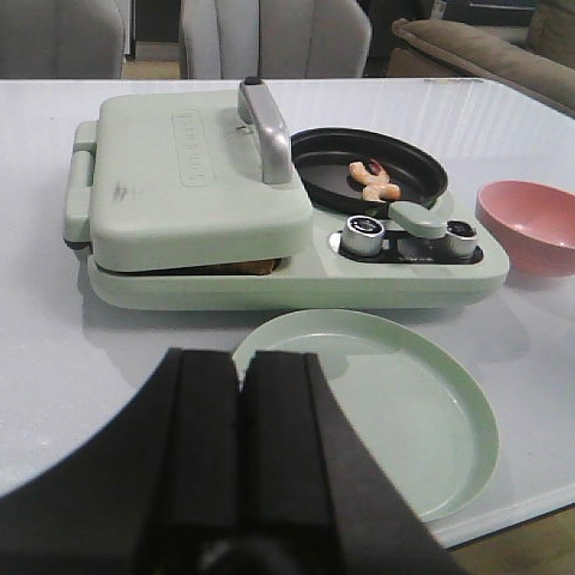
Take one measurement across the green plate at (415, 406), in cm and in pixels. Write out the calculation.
Real size ≈ 17.5 cm
Edge pixels: (282, 316), (489, 479)
Apparent size = √((489 - 282)² + (479 - 316)²) = 263 px
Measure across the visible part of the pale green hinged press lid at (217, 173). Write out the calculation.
Real size ≈ 15.2 cm
Edge pixels: (91, 189), (292, 165)
Apparent size = √((292 - 91)² + (189 - 165)²) = 202 px
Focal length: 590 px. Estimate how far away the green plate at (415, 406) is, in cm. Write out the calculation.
Depth = focal length × real size / apparent size = 590 × 17.5 / 263 = 39.3 cm
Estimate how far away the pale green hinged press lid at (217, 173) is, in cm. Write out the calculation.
Depth = focal length × real size / apparent size = 590 × 15.2 / 202 = 44.4 cm
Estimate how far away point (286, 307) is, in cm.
45.5
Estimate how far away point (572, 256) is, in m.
0.52
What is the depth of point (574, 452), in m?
0.41
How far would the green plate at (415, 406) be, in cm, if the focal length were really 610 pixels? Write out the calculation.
Depth = focal length × real size / apparent size = 610 × 17.5 / 263 = 40.6 cm
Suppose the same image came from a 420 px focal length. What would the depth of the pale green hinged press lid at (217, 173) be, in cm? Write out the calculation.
Depth = focal length × real size / apparent size = 420 × 15.2 / 202 = 31.6 cm
